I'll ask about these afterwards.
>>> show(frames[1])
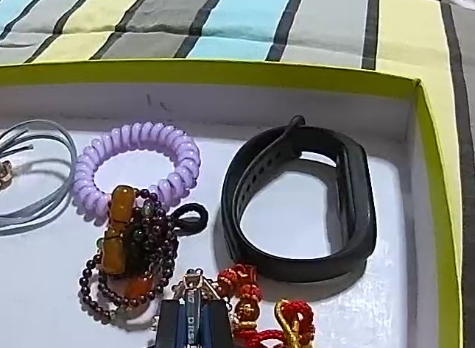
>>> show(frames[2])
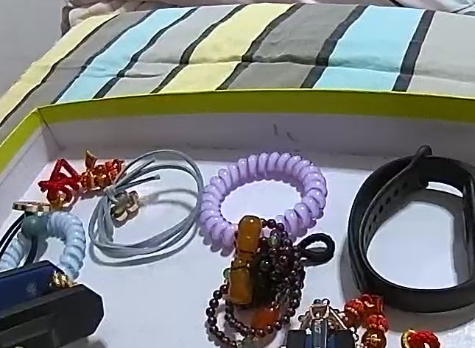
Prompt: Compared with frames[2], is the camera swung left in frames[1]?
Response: No.

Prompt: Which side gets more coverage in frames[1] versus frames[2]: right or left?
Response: Right.

